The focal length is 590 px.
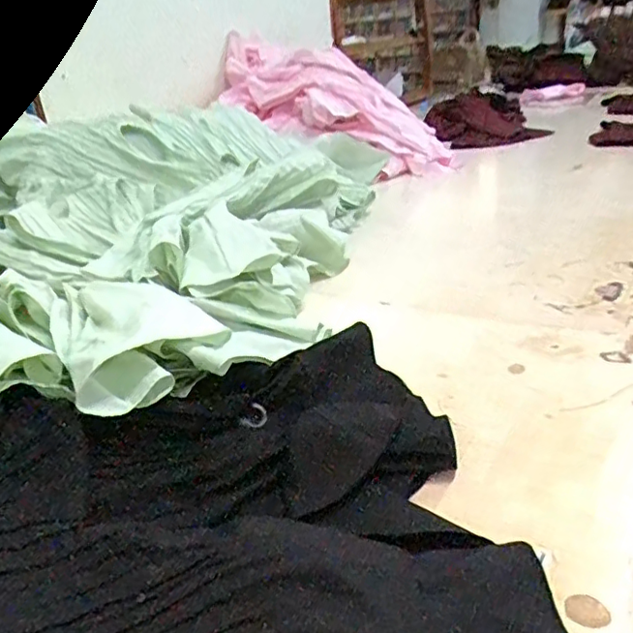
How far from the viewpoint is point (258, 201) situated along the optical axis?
98.4 centimetres

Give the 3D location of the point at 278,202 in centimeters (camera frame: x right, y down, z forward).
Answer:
(-6.7, -19.9, 102.2)

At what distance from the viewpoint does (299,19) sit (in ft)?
4.873

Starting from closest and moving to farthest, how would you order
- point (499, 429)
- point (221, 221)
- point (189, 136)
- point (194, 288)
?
point (499, 429) < point (194, 288) < point (221, 221) < point (189, 136)

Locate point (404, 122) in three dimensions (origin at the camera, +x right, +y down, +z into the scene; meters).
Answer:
(0.223, -0.493, 1.488)

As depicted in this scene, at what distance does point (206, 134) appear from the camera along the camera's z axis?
3.766 feet

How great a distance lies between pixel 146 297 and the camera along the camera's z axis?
616mm

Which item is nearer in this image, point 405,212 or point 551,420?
point 551,420

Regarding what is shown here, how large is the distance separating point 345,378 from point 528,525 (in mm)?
216

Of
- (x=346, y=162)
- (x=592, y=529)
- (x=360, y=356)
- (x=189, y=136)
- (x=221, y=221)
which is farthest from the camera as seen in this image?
(x=346, y=162)

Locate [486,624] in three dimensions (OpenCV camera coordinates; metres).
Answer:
(0.102, 0.184, 0.350)

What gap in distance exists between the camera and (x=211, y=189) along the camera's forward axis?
40.40 inches

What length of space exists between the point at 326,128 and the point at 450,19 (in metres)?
1.555

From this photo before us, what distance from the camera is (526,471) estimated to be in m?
0.506

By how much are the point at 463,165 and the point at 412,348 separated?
3.331 ft

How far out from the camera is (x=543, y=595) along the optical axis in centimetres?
36.9

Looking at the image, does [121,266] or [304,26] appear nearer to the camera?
[121,266]

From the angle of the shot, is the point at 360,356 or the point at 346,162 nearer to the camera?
the point at 360,356

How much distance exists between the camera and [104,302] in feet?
2.050

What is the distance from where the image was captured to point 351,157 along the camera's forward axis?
1.403 metres

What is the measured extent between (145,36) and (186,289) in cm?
113.6

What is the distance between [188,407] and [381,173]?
102.4 cm

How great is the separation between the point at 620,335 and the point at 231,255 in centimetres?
48.4
